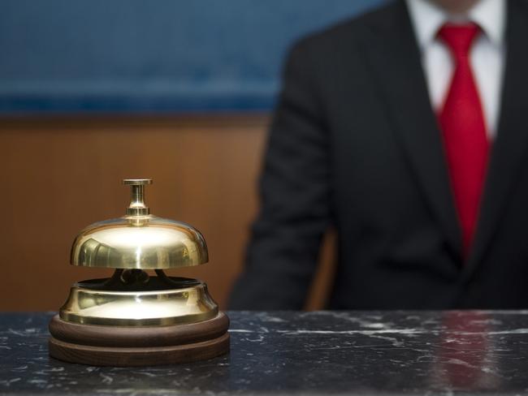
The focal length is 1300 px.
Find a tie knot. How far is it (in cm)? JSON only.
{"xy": [459, 36], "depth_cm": 162.1}
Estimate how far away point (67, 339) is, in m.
0.900
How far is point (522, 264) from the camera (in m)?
1.610
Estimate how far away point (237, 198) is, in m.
2.065
